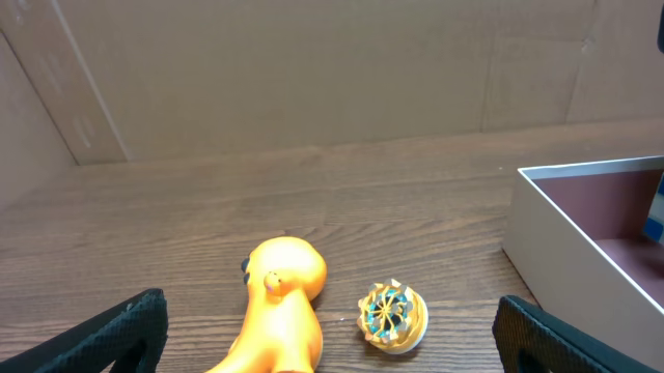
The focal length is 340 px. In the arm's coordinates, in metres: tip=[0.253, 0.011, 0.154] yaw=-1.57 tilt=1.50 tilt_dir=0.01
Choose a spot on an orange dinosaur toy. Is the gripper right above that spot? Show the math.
Orange dinosaur toy: at (277, 345)
Where the gripper would land: below the image
Offset right in the image ≈ -0.042 m
Offset up in the image ≈ 0.062 m
Image right, in the arm's axes = (cos(yaw), sin(yaw)) = (cos(-1.57), sin(-1.57)) = (0.001, -1.000)
Image up, in the arm's axes = (-sin(yaw), cos(yaw)) = (1.000, 0.001)
Move = offset right × image right + offset up × image up = -0.042 × (0.001, -1.000) + 0.062 × (1.000, 0.001) = (0.062, 0.042) m
Target = tip + move = (0.253, 0.011) + (0.062, 0.042) = (0.315, 0.053) m
Distance to move = √(0.062² + 0.042²) = 0.075 m
Lined up (within 0.02 m)? 0.075 ≥ 0.02, so no
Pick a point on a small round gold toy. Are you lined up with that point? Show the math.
Small round gold toy: at (392, 321)
Where the gripper would land: below the image
Offset right in the image ≈ 0.032 m
Offset up in the image ≈ 0.098 m
Image right, in the arm's axes = (cos(yaw), sin(yaw)) = (cos(-1.57), sin(-1.57)) = (0.001, -1.000)
Image up, in the arm's axes = (-sin(yaw), cos(yaw)) = (1.000, 0.001)
Move = offset right × image right + offset up × image up = 0.032 × (0.001, -1.000) + 0.098 × (1.000, 0.001) = (0.098, -0.032) m
Target = tip + move = (0.253, 0.011) + (0.098, -0.032) = (0.351, -0.021) m
Distance to move = √(0.098² + (-0.032)²) = 0.103 m
Lined up (within 0.02 m)? 0.103 ≥ 0.02, so no
